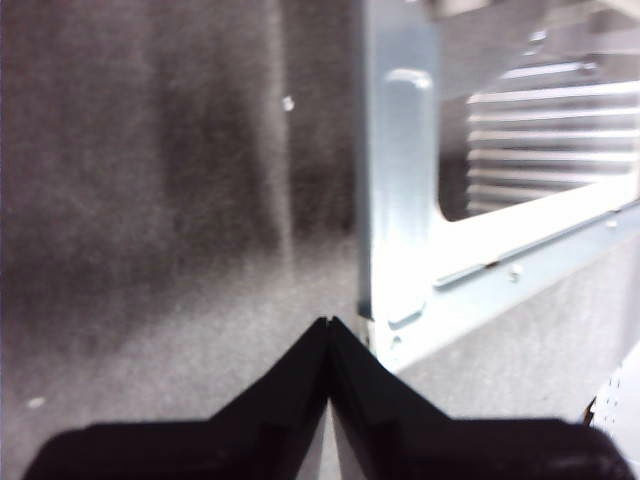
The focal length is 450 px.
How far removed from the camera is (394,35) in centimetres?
11.5

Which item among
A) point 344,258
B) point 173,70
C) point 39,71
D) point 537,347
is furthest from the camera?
point 537,347

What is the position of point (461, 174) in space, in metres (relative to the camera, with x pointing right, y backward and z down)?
(0.067, -0.228, -0.033)

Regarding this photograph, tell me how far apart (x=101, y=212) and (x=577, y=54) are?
0.304 meters

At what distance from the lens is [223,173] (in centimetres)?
13.7

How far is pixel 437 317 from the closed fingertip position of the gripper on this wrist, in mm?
43

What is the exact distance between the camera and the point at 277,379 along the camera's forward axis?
9.3 cm

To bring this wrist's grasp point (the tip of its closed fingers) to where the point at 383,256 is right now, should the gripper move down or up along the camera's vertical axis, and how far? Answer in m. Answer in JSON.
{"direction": "up", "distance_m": 0.025}

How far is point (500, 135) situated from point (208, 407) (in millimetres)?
200

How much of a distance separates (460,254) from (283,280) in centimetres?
6.2

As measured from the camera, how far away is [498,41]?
23.0 centimetres

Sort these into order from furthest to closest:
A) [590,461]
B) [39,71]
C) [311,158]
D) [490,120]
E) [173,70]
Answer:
[490,120] > [311,158] > [173,70] > [39,71] > [590,461]

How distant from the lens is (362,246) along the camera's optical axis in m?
0.125

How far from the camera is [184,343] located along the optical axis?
0.138 meters

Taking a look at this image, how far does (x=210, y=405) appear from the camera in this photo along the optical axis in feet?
0.484

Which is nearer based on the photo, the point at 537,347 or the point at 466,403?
the point at 466,403

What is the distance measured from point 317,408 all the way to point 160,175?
0.074 m

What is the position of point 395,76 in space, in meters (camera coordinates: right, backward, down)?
(0.017, -0.117, -0.042)

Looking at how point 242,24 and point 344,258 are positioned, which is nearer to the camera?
point 242,24

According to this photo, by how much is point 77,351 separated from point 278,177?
3.02 inches

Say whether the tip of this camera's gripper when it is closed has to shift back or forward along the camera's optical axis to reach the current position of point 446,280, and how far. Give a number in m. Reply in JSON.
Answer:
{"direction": "forward", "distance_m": 0.029}

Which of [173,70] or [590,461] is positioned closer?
[590,461]

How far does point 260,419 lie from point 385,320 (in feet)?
0.195

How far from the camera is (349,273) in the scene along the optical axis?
183 mm

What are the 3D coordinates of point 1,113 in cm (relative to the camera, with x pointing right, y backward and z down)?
(-7.1, -9.9, -2.8)

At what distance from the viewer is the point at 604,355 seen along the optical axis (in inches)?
18.86

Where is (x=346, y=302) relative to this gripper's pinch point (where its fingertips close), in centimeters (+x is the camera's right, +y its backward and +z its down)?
(0.7, -6.2, -0.4)
